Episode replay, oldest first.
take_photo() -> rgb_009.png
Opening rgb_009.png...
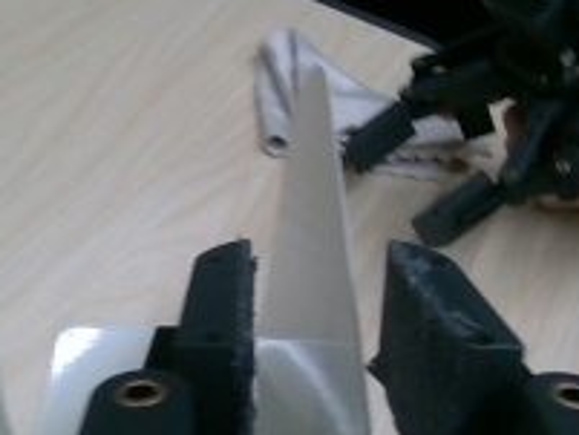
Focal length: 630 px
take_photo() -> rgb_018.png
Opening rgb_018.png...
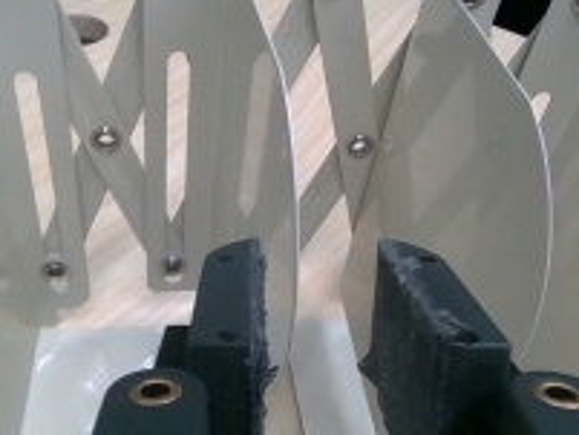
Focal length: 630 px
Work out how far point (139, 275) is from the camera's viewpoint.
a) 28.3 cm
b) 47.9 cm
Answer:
a
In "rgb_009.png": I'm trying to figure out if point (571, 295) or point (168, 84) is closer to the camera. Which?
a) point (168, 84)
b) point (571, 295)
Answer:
b
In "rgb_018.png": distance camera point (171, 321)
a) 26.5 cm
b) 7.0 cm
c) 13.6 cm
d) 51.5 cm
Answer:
a
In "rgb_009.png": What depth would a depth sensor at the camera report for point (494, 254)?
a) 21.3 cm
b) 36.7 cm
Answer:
b
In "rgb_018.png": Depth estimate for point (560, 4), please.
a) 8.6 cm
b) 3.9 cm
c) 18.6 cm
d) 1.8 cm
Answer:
c
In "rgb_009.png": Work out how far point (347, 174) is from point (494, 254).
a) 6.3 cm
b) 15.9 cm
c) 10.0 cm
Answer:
c
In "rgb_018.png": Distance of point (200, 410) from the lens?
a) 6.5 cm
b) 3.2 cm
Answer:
a
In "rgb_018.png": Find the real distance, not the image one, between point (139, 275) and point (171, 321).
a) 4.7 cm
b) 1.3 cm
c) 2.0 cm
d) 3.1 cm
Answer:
d
